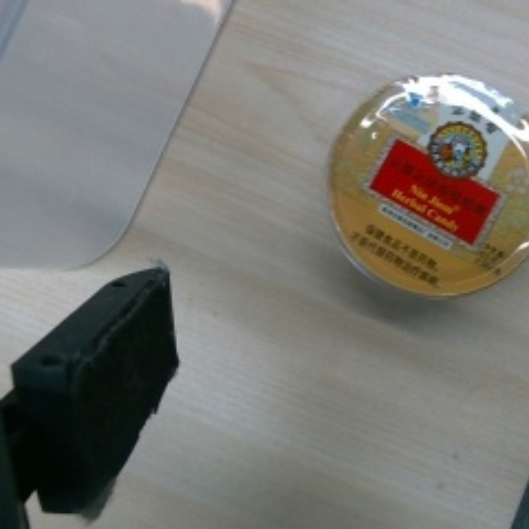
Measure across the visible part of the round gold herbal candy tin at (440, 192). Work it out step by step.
Real size ≈ 6.9 cm
Edges: (440, 76), (440, 296)
Size in the image = 296 - 76 = 220 px
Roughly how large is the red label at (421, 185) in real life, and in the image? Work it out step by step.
Real size ≈ 3.6 cm
Edges: (383, 164), (486, 220)
Size in the image = √((486 - 383)² + (220 - 164)²) = 117 px
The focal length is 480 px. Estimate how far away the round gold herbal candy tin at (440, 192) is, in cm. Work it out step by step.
Distance = focal length · real size / size in the image = 480 · 6.9 / 220 = 15.1 cm
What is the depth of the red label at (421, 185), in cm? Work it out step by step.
Distance = focal length · real size / size in the image = 480 · 3.6 / 117 = 14.8 cm
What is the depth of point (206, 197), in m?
0.17
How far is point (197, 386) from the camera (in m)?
0.17
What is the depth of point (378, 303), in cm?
16.9
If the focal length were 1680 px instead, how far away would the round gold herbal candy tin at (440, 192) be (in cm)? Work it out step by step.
Distance = focal length · real size / size in the image = 1680 · 6.9 / 220 = 52.7 cm
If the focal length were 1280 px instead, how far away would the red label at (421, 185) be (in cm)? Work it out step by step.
Distance = focal length · real size / size in the image = 1280 · 3.6 / 117 = 39.4 cm
